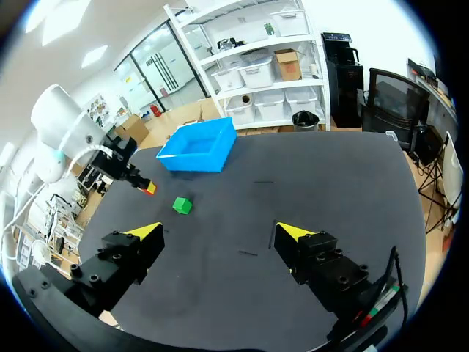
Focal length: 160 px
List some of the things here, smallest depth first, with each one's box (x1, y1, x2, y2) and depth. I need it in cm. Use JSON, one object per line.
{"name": "green cube", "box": [173, 197, 193, 215], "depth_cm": 34.8}
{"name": "blue plastic bin", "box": [156, 118, 237, 172], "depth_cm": 52.9}
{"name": "cardboard box", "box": [275, 49, 302, 81], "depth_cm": 91.9}
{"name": "clear plastic storage box", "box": [238, 56, 275, 89], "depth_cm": 108.6}
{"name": "clear plastic storage box", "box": [286, 87, 317, 115], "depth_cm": 119.7}
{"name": "black trash can", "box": [292, 111, 320, 132], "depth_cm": 126.1}
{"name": "clear plastic storage box", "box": [211, 62, 245, 91], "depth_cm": 129.8}
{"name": "clear plastic storage box", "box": [255, 89, 285, 121], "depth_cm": 134.6}
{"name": "clear plastic storage box", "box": [226, 95, 255, 125], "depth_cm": 153.5}
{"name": "cardboard box", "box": [114, 114, 149, 146], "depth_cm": 293.3}

